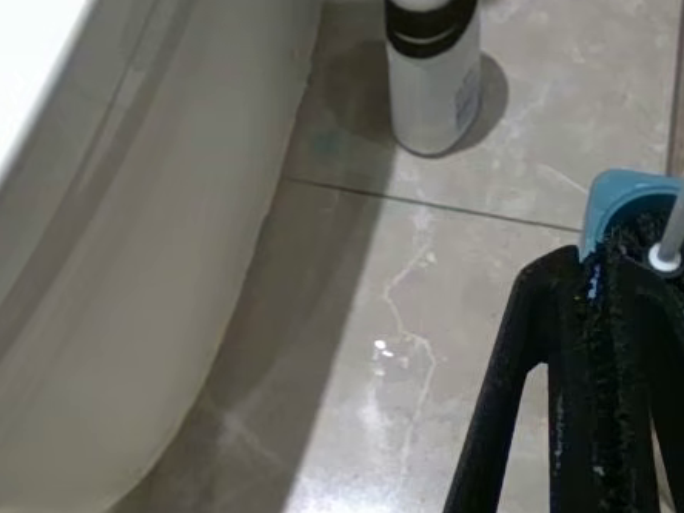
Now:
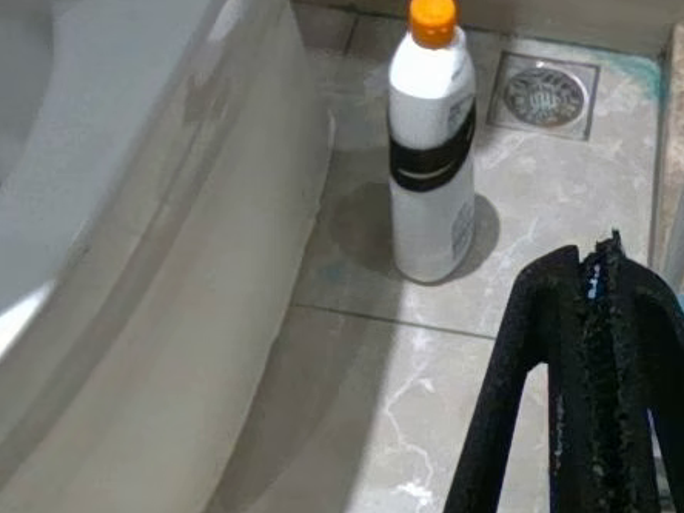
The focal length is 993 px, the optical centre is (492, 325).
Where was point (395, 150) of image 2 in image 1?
[391, 10]
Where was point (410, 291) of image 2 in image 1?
[411, 165]
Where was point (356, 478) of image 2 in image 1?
[354, 369]
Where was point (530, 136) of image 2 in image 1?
out of view
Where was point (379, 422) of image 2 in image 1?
[378, 310]
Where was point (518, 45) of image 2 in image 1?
out of view
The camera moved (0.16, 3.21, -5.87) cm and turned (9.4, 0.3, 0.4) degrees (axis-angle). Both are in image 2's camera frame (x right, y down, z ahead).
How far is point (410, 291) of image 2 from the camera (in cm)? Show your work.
In image 1: (411, 165)
Lens distortion: small
Corrected for the turn = (411, 165) rotated by (-9.4, -0.3, -0.4) degrees = (406, 330)
Disparity in y = 330 − 291 = 39 px
Pixels from centre = 330 − 325 = 5 px
Depth = (focal length × move down − pixels from centre × move ahead) ÷ disparity = (993 × 3.21 − 5 × (-5.87)) ÷ 39 = (3187.53 − (-29.35)) ÷ 39 = 3216.88 ÷ 39 = 82.5 cm
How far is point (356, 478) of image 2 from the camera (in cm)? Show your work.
In image 1: (354, 369)
Lens distortion: small
Corrected for the turn = (354, 369) rotated by (-9.4, -0.3, -0.4) degrees = (347, 536)
Disparity in y = 536 − 478 = 58 px
Pixels from centre = 536 − 325 = 211 px
Depth = (focal length × move down − pixels from centre × move ahead) ÷ disparity = (993 × 3.21 − 211 × (-5.87)) ÷ 58 = (3187.53 − (-1238.57)) ÷ 58 = 4426.1 ÷ 58 = 76.3 cm
